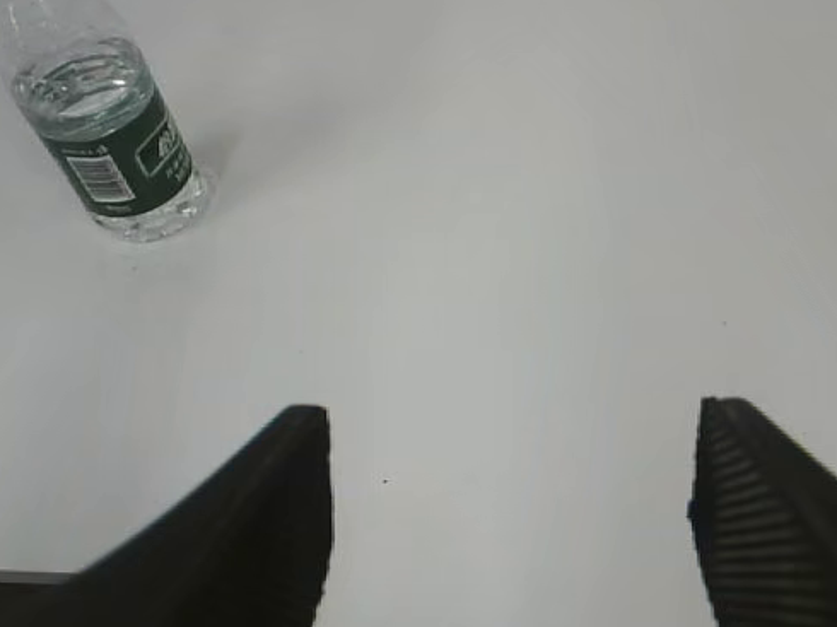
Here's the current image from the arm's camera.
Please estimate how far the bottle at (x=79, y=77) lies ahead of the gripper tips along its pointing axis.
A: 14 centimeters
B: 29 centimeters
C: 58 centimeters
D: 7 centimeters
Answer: B
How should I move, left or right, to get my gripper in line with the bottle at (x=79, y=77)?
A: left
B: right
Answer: A
